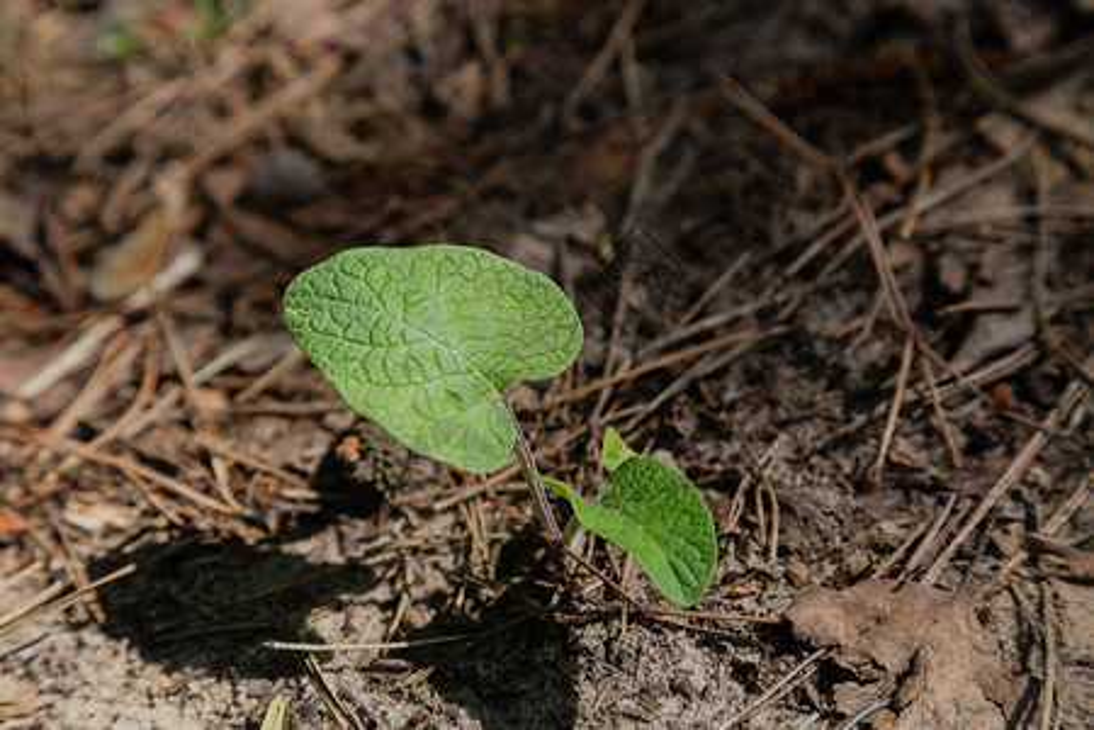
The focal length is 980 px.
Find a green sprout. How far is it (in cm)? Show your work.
Position in the image: (465, 378)
Edge pixels: (324, 261), (713, 563)
Size in the image = sqrt((713 - 324)**2 + (563 - 261)**2) = 492 px
Physical size ~ 8.9 cm
Distance from the camera = focal length * physical size / size in the image = 980 * 8.9 / 492 = 17.7 cm
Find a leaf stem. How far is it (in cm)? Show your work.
Position in the image: (531, 478)
Edge pixels: (506, 395), (555, 538)
Size in the image = sqrt((555 - 506)**2 + (538 - 395)**2) = 151 px
Physical size ~ 2.9 cm
Distance from the camera = focal length * physical size / size in the image = 980 * 2.9 / 151 = 18.8 cm
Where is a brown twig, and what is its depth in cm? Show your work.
Position in the image: (1012, 473)
Edge pixels: (925, 582), (1092, 358)
Size in the image = sqrt((1092 - 925)**2 + (582 - 358)**2) = 279 px
Physical size ~ 5.9 cm
Distance from the camera = focal length * physical size / size in the image = 980 * 5.9 / 279 = 20.7 cm
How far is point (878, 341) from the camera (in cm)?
22.4
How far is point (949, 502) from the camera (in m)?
0.193
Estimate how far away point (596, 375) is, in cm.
22.9
